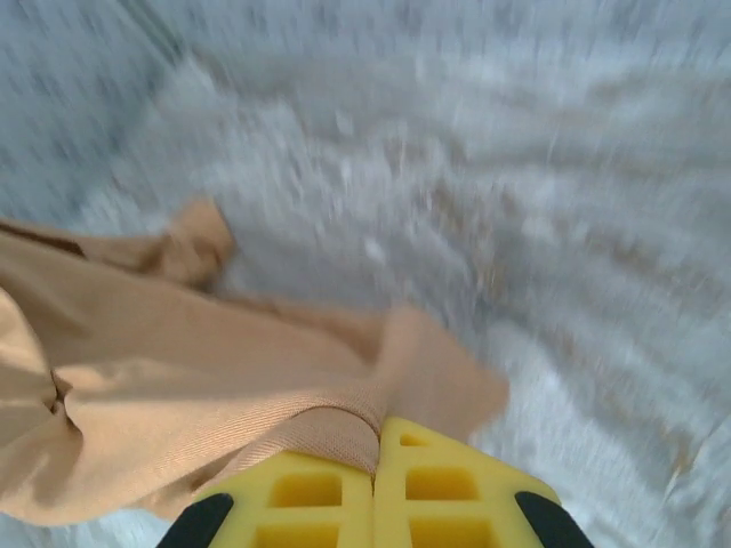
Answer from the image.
### distance from camera to point [624, 57]?
roughly 17.6 inches

### How far is point [200, 267] away from point [388, 130]?
roughly 10.1 inches

### Give the depth of point [608, 325] relative to the camera.
roughly 13.9 inches

### Determine whether point [601, 232] or point [200, 267] is closer to the camera.
point [601, 232]

